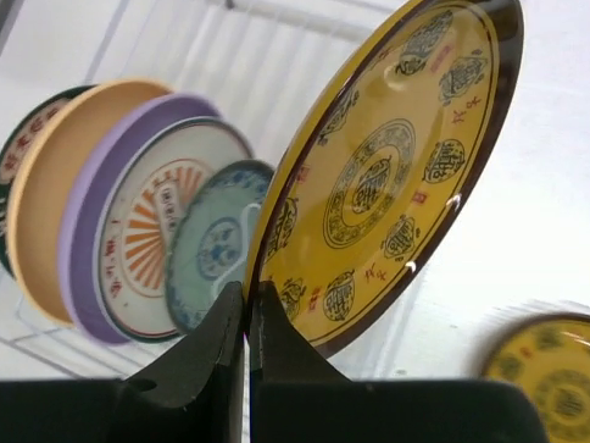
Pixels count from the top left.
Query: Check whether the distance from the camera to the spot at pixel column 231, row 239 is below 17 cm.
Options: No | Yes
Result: No
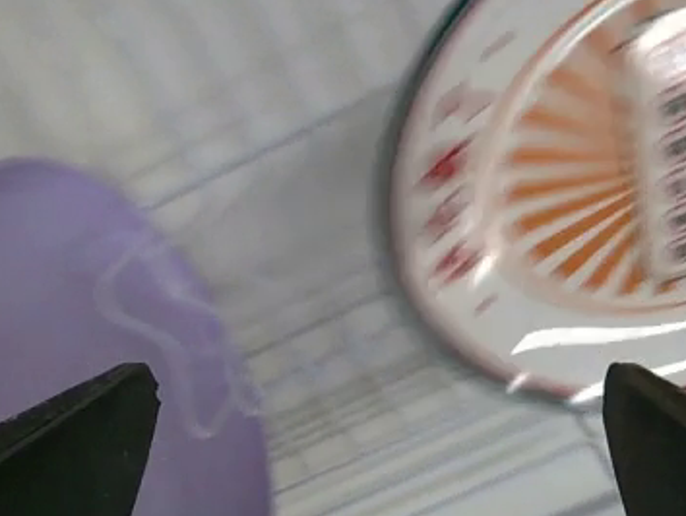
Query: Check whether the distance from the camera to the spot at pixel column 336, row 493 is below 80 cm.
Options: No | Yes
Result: Yes
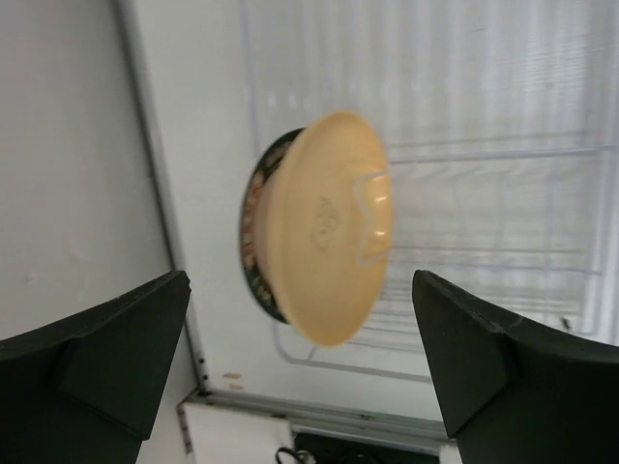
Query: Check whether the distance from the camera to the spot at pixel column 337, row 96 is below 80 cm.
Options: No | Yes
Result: Yes
